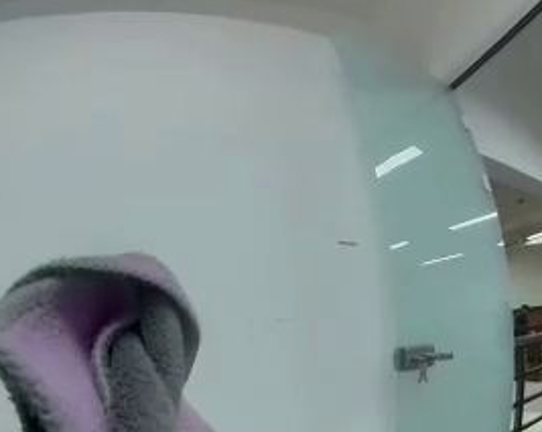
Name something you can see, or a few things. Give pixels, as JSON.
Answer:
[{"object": "glass door", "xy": [429, 357]}]

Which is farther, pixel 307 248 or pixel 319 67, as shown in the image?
pixel 319 67

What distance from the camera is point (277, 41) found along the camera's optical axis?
1531 mm

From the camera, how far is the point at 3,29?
99.1 centimetres

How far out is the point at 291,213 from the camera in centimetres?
115.6

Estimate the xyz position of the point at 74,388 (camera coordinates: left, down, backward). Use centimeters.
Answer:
(4.9, 4.6, -6.1)

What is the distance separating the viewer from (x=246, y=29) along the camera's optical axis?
4.892 ft

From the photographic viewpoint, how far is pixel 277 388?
90.5 centimetres

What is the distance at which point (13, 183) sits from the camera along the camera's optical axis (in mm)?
767

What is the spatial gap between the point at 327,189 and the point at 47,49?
1.28 m

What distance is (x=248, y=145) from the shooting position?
3.927 ft

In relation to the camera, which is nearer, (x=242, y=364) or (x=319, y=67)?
(x=242, y=364)

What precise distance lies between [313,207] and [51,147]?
37.81 inches

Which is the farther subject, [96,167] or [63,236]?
[96,167]

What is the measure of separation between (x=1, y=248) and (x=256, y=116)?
1.06 meters

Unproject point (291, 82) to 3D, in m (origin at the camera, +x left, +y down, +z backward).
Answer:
(-0.114, -0.590, -1.434)

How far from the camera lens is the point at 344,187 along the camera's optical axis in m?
1.31

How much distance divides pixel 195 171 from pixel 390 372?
1.00m
